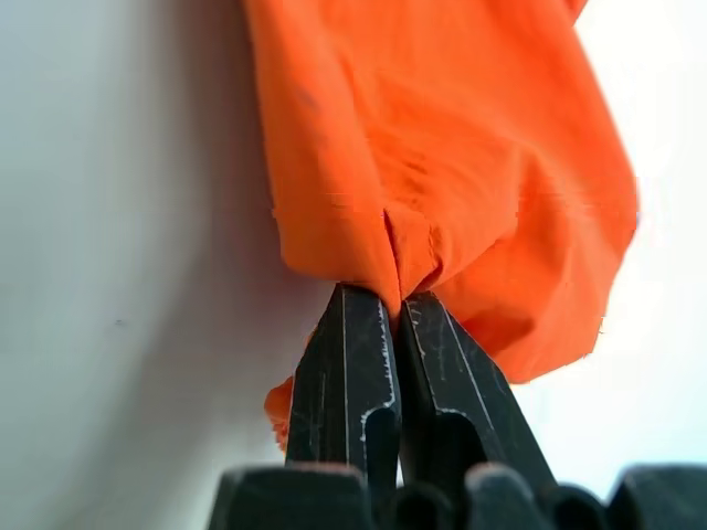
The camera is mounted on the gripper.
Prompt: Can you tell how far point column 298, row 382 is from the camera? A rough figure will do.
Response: 7cm.

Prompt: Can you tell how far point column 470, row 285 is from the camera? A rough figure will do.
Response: 10cm.

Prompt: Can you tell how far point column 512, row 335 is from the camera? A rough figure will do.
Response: 10cm.

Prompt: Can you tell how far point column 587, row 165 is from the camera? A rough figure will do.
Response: 14cm.

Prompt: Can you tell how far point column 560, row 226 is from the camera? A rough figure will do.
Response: 11cm.

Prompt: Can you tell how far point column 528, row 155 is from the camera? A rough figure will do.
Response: 12cm.

